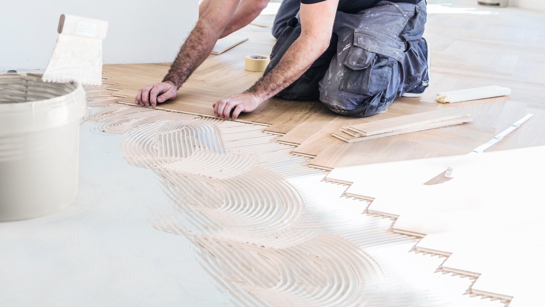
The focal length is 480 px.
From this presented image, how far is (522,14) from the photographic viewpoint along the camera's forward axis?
5.42m

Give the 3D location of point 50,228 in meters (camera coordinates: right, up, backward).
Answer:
(-0.56, -0.19, -1.21)

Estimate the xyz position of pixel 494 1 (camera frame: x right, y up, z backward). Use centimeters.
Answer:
(278, 190, -596)

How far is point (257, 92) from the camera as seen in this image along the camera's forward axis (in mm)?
2025

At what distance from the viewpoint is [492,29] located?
14.2ft

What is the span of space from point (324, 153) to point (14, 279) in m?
1.05

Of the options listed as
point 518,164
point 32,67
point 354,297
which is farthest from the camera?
point 32,67

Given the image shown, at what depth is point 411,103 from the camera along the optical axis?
2.33 m

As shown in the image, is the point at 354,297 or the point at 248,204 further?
the point at 248,204

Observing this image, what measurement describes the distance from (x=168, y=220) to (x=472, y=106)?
5.45 ft

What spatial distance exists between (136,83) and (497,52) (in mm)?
2545

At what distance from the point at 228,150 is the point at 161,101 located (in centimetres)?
58

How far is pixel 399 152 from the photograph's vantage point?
68.4 inches

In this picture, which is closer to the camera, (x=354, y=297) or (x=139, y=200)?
(x=354, y=297)

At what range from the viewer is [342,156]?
66.6 inches

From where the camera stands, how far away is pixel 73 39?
119 cm

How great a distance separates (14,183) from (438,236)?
1.08m

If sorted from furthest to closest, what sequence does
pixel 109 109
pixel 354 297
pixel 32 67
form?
pixel 32 67
pixel 109 109
pixel 354 297

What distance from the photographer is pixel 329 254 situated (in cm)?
117

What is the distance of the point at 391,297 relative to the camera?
3.36ft

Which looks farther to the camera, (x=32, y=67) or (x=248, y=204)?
(x=32, y=67)

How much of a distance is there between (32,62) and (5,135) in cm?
171

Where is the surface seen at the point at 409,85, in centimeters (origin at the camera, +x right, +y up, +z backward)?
(66, 33, -230)
